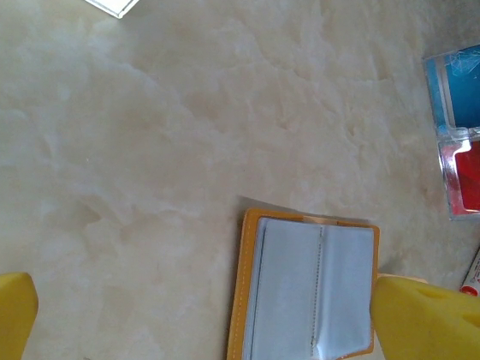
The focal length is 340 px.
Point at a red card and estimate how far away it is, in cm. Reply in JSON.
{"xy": [465, 176], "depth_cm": 38.5}
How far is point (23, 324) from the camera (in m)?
0.09
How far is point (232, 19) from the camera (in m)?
0.21
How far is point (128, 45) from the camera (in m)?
0.17
